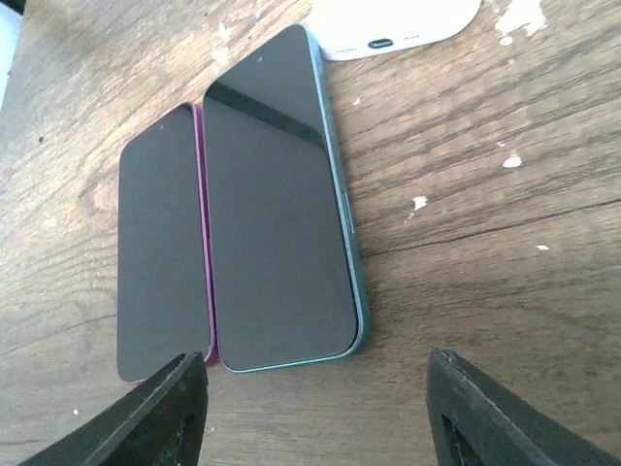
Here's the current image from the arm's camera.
In this image, the depth of point (386, 76) is roughly 16.1 cm.
The range from the camera to point (522, 149) is 12.5 cm.
In this image, the depth of point (532, 137) is roughly 12.4 cm.
From the lens, point (186, 249) is about 18.8 cm away.
Of point (136, 228) and point (28, 208), the one nearer the lens is point (136, 228).
Relative to the camera, point (147, 16) sits at a depth of 29.8 cm.
